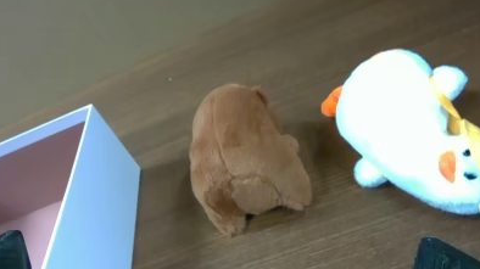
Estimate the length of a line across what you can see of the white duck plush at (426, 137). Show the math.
Real span: about 8.7 cm
Endpoints: (410, 193), (448, 65)
Span in the image = sqrt((448 - 410)^2 + (193 - 65)^2) = 134 px
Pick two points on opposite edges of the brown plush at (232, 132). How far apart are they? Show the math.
Real span: about 9.5 cm
Endpoints: (216, 89), (263, 212)
Span in the image = sqrt((263 - 216)^2 + (212 - 89)^2) = 132 px
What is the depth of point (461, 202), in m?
0.226
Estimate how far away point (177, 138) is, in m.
0.422
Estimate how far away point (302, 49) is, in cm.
46.3
